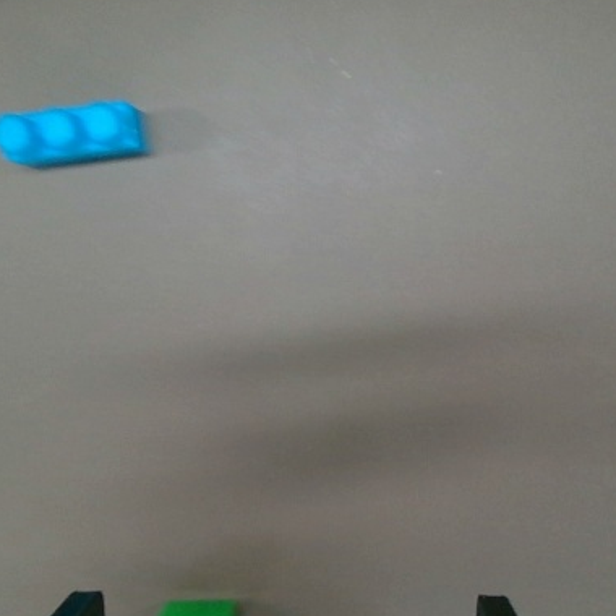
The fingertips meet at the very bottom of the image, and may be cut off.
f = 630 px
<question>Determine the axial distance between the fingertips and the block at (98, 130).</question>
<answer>I'd say 29.3 centimeters.</answer>
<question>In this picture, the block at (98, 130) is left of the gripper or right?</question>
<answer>Hmm, left.</answer>
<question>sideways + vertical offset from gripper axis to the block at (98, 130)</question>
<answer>Go 15.5 centimeters to the left and 20.7 centimeters up.</answer>
